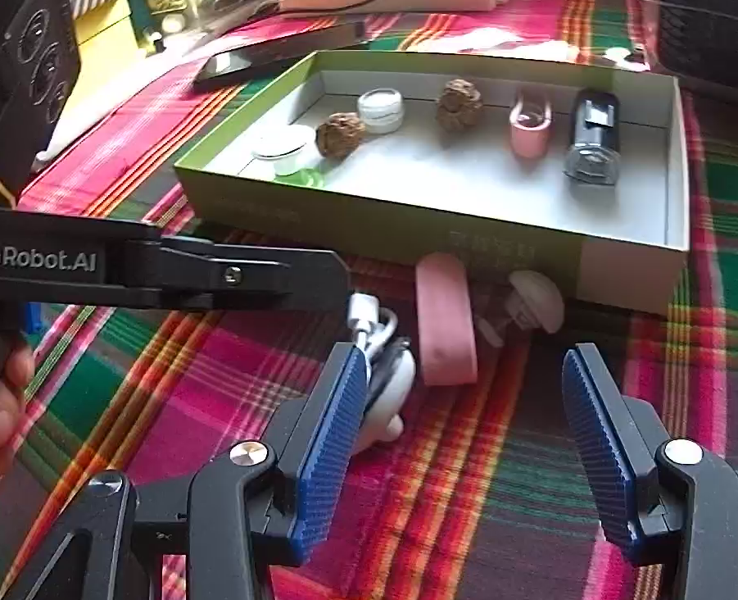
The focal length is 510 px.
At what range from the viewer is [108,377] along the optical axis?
8.29 inches

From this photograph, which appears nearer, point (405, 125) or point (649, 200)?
point (649, 200)

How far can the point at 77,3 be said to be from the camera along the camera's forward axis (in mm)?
401

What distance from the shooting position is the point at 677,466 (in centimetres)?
6.9

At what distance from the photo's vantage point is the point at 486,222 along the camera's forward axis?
6.89 inches

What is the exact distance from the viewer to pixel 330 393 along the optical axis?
0.335 ft

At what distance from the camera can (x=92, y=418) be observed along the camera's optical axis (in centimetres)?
19.7

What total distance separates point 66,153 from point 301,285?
376 millimetres

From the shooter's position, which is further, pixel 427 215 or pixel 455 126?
pixel 455 126

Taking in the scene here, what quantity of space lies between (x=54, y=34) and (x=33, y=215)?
97 millimetres

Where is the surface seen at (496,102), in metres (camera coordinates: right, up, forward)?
(0.077, 0.121, 0.286)

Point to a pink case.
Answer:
(448, 325)

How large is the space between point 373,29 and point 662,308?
392mm

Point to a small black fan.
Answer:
[734,6]

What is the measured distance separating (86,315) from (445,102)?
9.07 inches

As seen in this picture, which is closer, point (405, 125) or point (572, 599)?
point (572, 599)

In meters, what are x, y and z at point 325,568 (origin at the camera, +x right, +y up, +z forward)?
(-0.017, -0.084, 0.142)

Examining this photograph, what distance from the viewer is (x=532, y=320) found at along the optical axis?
0.17 m

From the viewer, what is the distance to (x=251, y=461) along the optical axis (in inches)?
3.26
